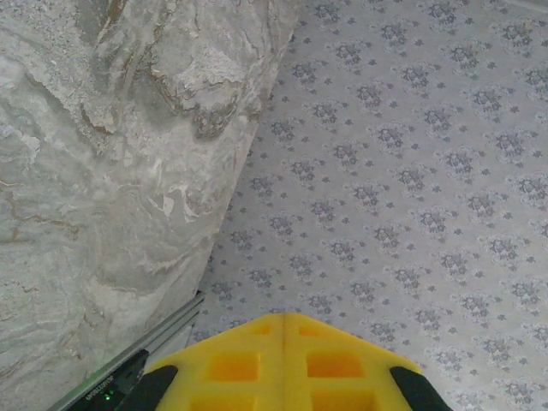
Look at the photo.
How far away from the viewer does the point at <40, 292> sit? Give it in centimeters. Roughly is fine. 25 cm
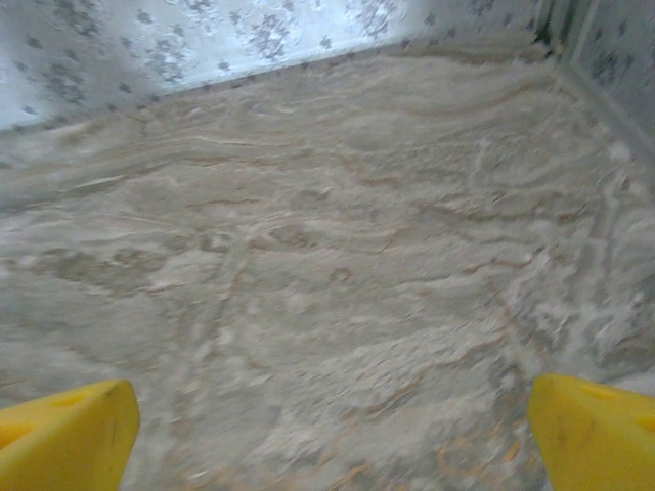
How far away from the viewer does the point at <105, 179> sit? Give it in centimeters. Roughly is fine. 37 cm
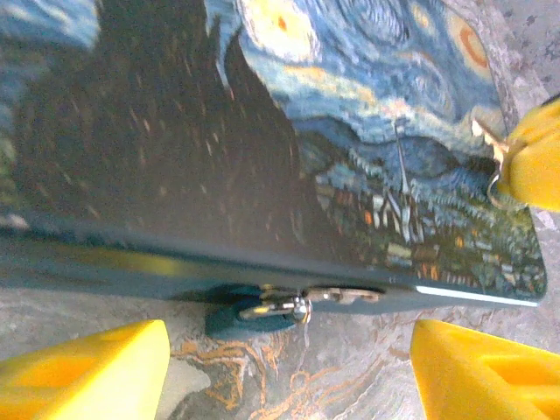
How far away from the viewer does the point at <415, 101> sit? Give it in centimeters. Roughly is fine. 11 cm
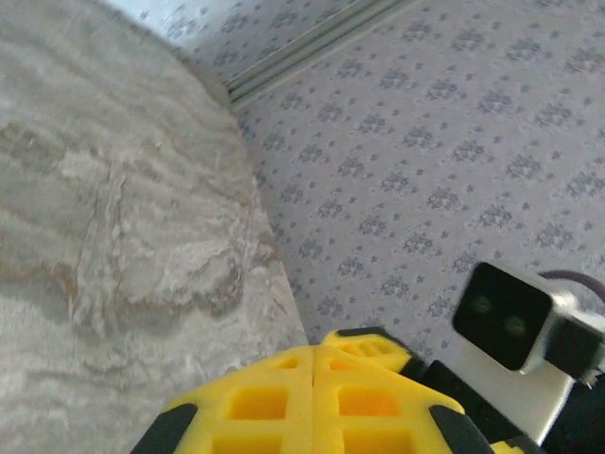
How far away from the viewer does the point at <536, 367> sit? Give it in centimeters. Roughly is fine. 15 cm
